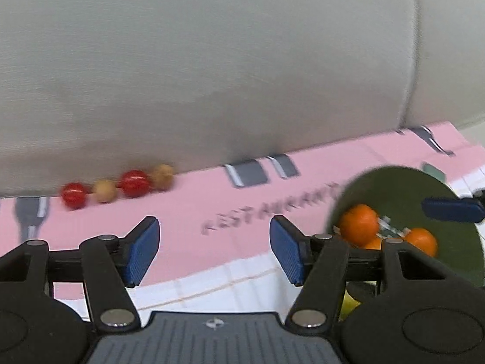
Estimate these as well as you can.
narrower than 2.9 inches, the red cherry tomato at column 133, row 184? Yes or no?
Yes
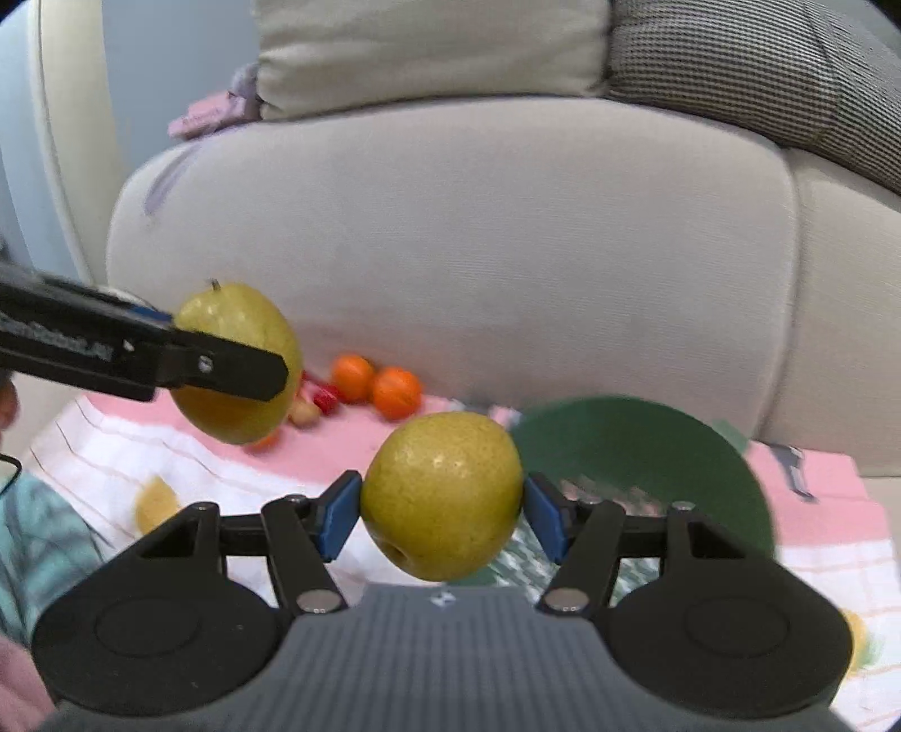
narrower than 0.88 inches, the orange at column 395, row 387? Yes or no?
No
